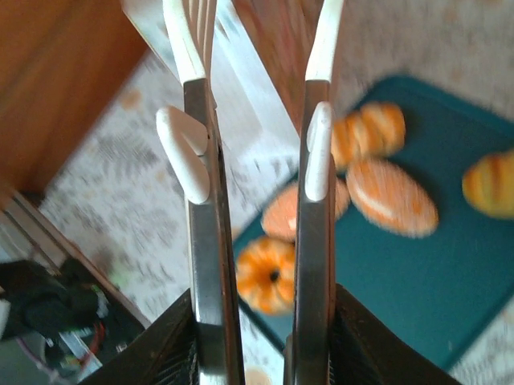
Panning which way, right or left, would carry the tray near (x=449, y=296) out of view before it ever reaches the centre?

left

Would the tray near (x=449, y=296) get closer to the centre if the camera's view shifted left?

no

